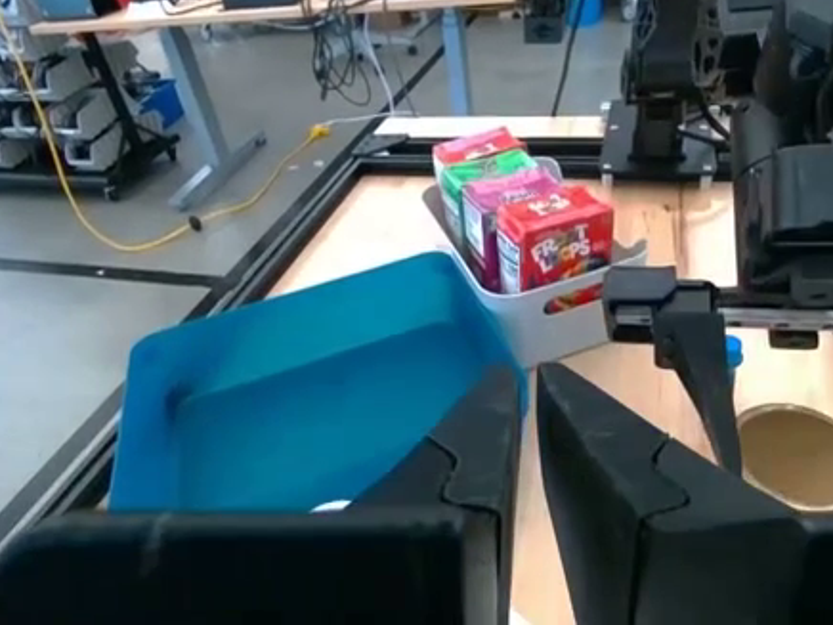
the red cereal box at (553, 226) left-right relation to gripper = Right
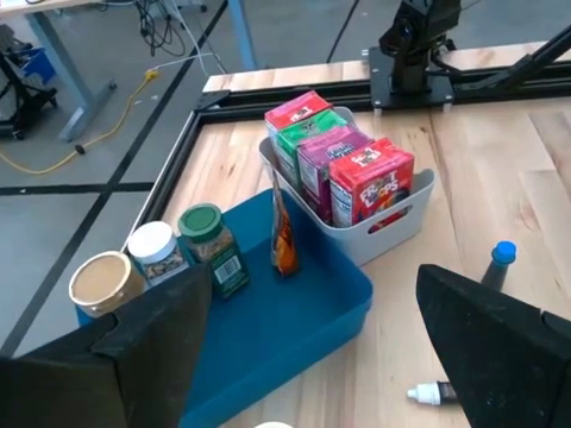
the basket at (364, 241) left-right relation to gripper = Right
